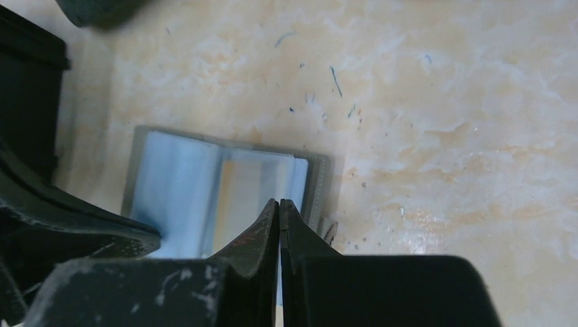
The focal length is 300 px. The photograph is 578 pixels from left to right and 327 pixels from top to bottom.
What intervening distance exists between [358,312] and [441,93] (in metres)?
0.21

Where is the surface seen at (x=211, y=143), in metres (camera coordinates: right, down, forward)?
(-0.061, -0.017, 0.231)

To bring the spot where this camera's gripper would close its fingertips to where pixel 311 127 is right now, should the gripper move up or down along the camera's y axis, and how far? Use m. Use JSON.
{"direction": "up", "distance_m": 0.048}

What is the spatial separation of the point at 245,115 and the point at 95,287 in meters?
0.20

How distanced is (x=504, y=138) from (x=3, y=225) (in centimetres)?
28.4

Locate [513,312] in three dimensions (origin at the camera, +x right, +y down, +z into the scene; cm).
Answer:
(13.9, 9.1, 18.0)

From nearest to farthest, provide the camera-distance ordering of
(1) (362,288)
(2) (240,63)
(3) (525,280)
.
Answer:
(1) (362,288) → (3) (525,280) → (2) (240,63)

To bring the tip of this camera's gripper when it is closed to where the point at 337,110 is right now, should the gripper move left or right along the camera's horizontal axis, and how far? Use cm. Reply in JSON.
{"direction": "right", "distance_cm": 3.9}

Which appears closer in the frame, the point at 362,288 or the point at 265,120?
the point at 362,288

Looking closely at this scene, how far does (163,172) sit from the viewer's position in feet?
0.72

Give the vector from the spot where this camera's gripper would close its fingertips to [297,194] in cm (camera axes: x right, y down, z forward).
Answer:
(1.0, -0.1, 5.4)

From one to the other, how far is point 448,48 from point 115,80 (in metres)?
0.27

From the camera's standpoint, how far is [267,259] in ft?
0.26

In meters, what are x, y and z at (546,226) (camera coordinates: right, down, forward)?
(0.161, 0.038, 0.182)

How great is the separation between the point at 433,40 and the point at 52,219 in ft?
0.85

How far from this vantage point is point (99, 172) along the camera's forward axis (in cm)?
24.9

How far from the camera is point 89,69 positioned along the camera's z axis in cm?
26.4

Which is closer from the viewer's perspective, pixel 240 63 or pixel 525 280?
pixel 525 280

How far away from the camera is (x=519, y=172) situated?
7.40 inches

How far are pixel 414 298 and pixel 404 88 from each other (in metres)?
0.20

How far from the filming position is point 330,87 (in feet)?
0.72

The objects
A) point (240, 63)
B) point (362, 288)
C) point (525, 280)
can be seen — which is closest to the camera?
point (362, 288)

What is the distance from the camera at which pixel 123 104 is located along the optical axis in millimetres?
252

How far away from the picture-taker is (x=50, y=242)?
16.1 centimetres

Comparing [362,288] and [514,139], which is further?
[514,139]

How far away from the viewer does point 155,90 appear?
0.812ft

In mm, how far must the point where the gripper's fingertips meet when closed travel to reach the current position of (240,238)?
57
